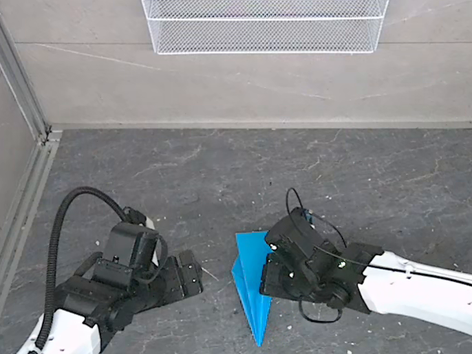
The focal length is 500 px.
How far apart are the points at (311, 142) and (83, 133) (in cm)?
55.8
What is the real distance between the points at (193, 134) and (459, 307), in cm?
83.2
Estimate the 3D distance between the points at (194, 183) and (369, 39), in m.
0.483
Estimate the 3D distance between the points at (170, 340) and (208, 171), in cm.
39.6
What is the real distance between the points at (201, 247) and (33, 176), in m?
0.479
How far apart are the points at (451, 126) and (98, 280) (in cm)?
97.1
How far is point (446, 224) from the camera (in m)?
1.058
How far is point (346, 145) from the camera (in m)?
1.207
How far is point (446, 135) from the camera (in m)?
1.230
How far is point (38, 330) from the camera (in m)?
0.528
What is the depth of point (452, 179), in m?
1.139
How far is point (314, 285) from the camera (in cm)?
65.5
